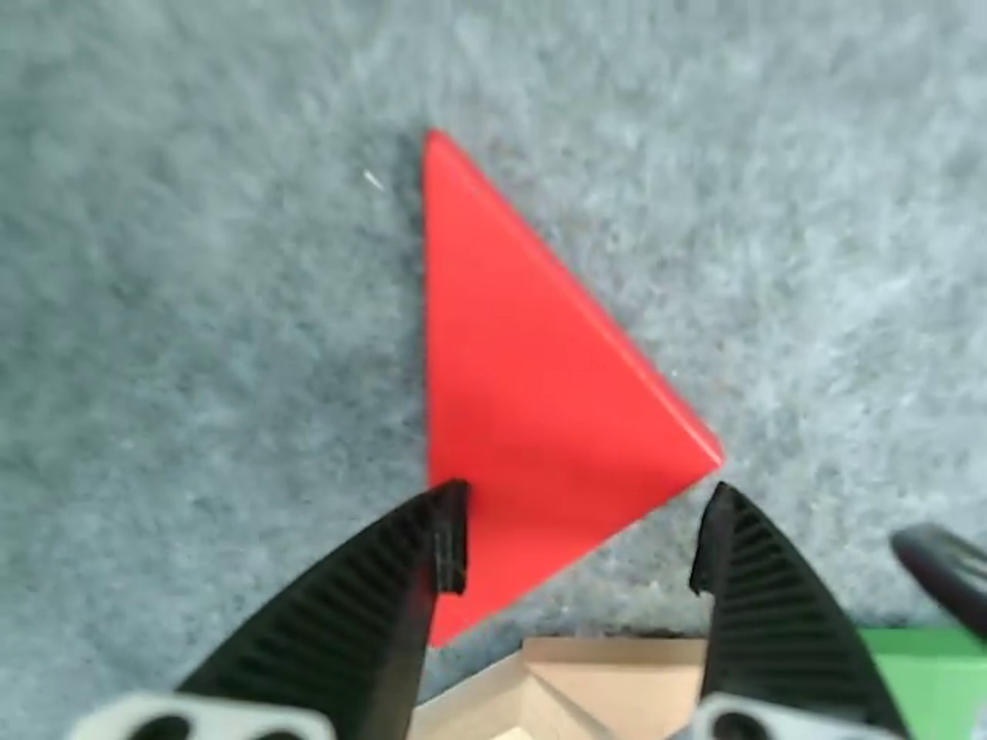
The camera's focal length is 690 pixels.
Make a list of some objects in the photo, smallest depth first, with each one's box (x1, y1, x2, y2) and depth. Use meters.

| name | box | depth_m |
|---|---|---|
| red triangular block | [424, 131, 722, 644] | 0.115 |
| green block | [862, 629, 987, 740] | 0.135 |
| beige wooden block | [409, 638, 705, 740] | 0.139 |

